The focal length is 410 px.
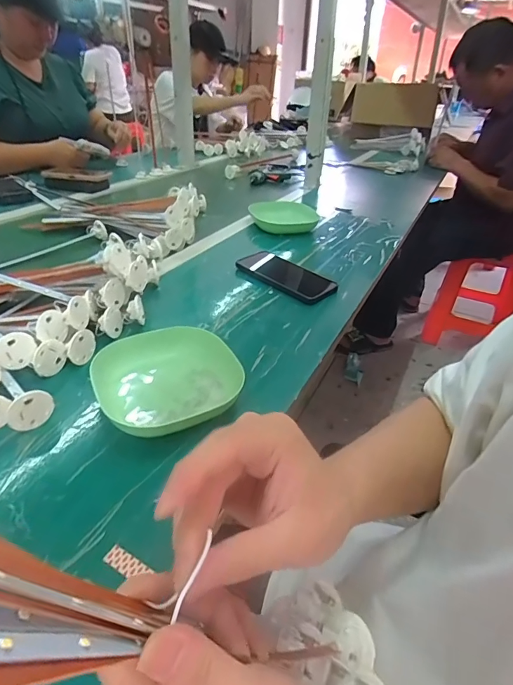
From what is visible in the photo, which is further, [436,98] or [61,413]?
[436,98]

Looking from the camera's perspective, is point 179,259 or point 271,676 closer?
point 271,676

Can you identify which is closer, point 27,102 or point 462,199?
point 27,102

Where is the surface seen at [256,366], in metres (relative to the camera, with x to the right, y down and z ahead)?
(0.001, 0.027, 0.489)

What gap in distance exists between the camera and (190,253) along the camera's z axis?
0.749 meters

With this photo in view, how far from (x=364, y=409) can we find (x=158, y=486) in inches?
51.46

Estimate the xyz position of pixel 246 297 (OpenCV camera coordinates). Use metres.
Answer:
(-0.014, -0.069, 0.619)

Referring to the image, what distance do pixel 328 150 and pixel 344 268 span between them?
1.352 m

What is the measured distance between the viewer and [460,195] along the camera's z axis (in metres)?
1.503

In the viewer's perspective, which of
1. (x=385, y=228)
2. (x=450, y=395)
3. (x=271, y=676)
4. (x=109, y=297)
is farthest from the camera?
(x=385, y=228)

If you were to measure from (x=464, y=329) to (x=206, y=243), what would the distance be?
1452 millimetres

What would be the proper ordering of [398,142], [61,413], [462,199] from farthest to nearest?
[398,142] > [462,199] > [61,413]

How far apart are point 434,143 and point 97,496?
1.733 metres

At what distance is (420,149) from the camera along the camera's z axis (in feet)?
5.662

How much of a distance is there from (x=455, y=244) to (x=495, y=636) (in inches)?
63.66

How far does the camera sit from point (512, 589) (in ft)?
0.743

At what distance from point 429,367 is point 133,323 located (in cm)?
157.0

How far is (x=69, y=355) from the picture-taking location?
0.456 m

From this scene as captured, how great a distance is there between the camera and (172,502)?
0.184m

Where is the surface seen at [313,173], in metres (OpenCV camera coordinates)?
(0.167, -0.495, 1.166)

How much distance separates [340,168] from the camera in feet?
4.752

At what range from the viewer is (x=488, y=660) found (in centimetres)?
24.0

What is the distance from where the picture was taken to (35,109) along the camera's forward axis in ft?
4.082
